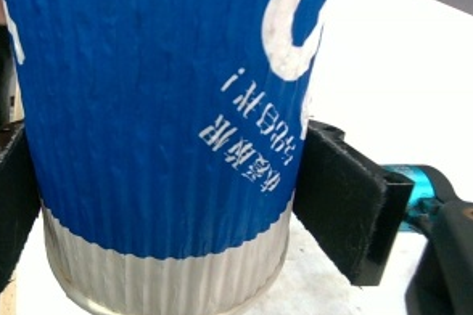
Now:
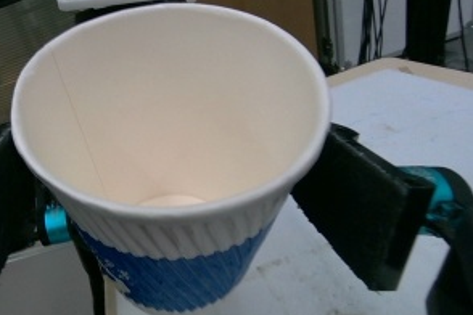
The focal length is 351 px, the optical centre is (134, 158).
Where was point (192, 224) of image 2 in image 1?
moved
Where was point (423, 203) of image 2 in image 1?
on the gripper
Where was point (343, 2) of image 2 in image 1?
out of view
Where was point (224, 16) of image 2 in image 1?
out of view
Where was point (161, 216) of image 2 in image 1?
moved
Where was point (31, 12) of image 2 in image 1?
out of view
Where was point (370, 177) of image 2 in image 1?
on the gripper
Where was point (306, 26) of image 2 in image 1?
out of view
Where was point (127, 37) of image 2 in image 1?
out of view
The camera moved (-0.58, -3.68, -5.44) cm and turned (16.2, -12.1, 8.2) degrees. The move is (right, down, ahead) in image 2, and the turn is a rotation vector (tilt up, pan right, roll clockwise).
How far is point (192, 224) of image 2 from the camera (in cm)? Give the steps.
In image 1: it moved, so can't triangulate
Depth ≈ 6.1 cm
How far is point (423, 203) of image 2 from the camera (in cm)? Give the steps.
In image 1: it moves with the camera, so can't triangulate
Depth ≈ 6.6 cm
